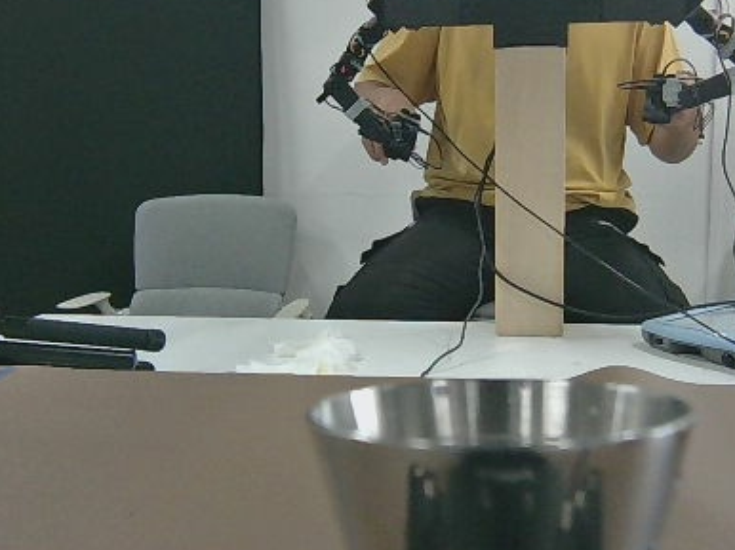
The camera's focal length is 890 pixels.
Prompt: Straight-line distance, point (515,198) to point (568,360)? Report lengths in inches.
Response: 10

Prompt: the depth at point (372,117)? Report lengths in inches.
Response: 57

Prompt: If I'm looking through this camera, how far away is point (515,198)? Report lengths in inches.
Response: 47

Prompt: Point (568,360) vs point (46,44): is the first one farther from the camera? (yes/no)
Response: no

Prompt: Is point (524,219) in excess of 76in from the lens? (yes/no)
Response: no

Prompt: Which sits closer to the camera, point (33,250) or point (734,370), in this frame?
Response: point (734,370)

Prompt: Give an estimate of the distance between point (33,250) and point (734,370). Report lengths in inches.
Response: 78

